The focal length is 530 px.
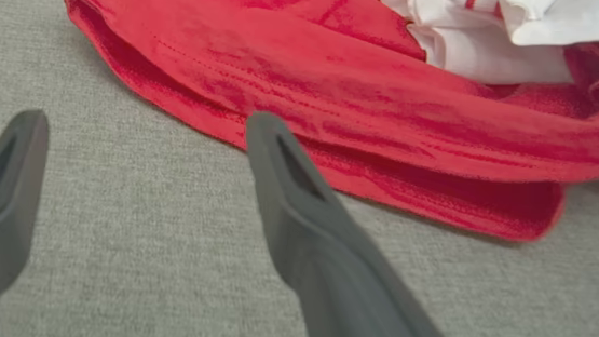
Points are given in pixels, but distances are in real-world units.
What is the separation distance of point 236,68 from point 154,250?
8.3 cm

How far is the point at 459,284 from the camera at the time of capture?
0.197 meters

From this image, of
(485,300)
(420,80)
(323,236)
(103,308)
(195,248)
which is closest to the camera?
(323,236)

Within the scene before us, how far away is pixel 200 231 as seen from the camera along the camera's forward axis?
174 mm

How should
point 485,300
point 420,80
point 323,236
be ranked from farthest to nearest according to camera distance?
point 420,80 → point 485,300 → point 323,236

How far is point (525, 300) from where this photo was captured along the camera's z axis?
20.3 centimetres

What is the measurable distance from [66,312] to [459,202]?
0.142 meters

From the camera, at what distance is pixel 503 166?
21.0cm

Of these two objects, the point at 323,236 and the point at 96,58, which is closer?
the point at 323,236

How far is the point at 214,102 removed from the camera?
20.6 centimetres

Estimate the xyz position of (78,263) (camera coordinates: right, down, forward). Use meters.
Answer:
(-0.065, 0.029, 0.152)

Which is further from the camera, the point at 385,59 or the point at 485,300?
the point at 385,59

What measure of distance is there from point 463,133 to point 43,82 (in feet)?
0.529

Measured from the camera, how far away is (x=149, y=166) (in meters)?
0.184

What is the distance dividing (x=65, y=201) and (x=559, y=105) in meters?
0.192

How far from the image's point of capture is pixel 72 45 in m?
0.216

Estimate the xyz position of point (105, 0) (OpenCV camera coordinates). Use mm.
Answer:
(-79, -69, 203)

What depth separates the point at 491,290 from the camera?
0.200 meters

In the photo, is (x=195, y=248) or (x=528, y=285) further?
(x=528, y=285)

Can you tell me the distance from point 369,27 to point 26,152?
0.202 m

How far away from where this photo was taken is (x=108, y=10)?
0.663 feet

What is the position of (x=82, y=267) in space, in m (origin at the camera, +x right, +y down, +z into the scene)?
(-0.063, 0.030, 0.152)

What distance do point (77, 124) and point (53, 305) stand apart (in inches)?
2.80
